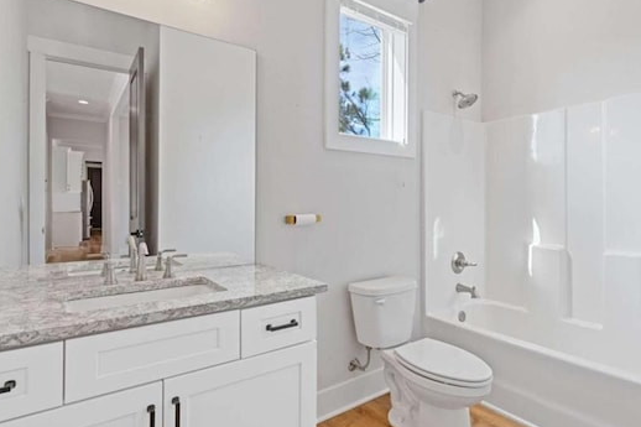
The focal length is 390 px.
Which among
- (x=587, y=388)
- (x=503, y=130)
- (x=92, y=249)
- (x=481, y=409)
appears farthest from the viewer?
(x=503, y=130)

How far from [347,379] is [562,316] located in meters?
1.42

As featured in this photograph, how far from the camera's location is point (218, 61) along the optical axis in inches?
67.4

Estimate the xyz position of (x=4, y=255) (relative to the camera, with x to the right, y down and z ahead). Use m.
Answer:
(-1.07, 0.14, 1.33)

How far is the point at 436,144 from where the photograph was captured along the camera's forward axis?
2.59m

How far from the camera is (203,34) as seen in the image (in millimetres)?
1668

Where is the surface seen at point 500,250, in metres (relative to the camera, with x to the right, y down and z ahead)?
(1.32, 0.27, 2.82)

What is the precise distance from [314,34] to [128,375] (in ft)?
5.71

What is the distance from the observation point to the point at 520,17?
2681mm

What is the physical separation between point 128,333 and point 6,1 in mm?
1205

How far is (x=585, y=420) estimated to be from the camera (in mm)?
1813

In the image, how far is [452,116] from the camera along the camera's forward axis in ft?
8.83

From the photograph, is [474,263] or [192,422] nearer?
[192,422]

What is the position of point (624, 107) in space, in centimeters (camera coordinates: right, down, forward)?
(174, -61, 217)

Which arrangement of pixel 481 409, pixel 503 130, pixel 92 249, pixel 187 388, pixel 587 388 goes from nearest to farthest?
pixel 187 388
pixel 92 249
pixel 587 388
pixel 481 409
pixel 503 130

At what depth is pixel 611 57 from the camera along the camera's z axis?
7.36ft

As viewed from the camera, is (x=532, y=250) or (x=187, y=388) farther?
(x=532, y=250)

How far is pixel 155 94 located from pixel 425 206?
1.73 meters

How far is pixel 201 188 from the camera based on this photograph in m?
1.72

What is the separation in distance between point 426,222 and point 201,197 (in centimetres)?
149

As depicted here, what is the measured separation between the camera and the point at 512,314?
269 centimetres

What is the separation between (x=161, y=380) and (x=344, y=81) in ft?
5.91

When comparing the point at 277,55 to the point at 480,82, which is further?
the point at 480,82
